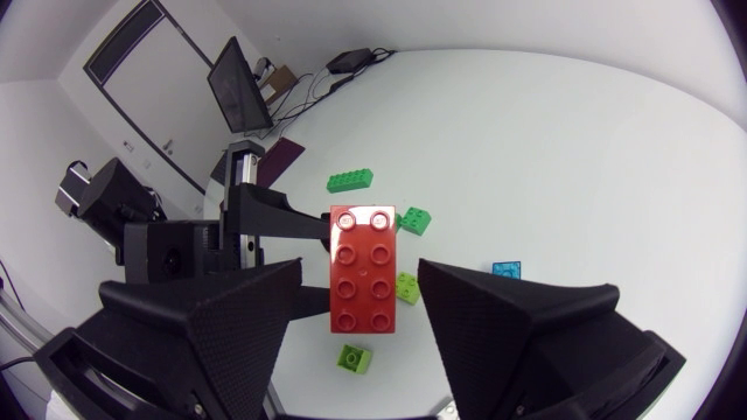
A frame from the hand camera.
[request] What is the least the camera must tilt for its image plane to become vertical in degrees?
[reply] 42
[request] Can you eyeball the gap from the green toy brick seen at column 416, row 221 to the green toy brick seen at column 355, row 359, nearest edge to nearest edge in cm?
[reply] 16.8
